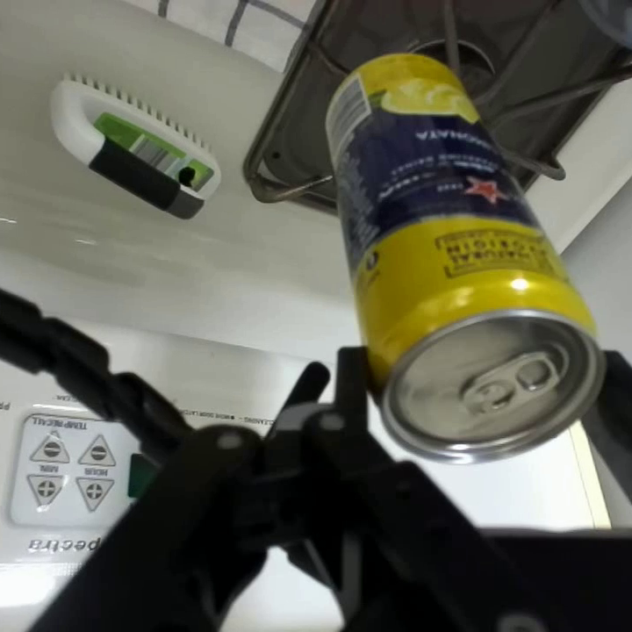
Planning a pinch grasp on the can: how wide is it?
4.8 centimetres

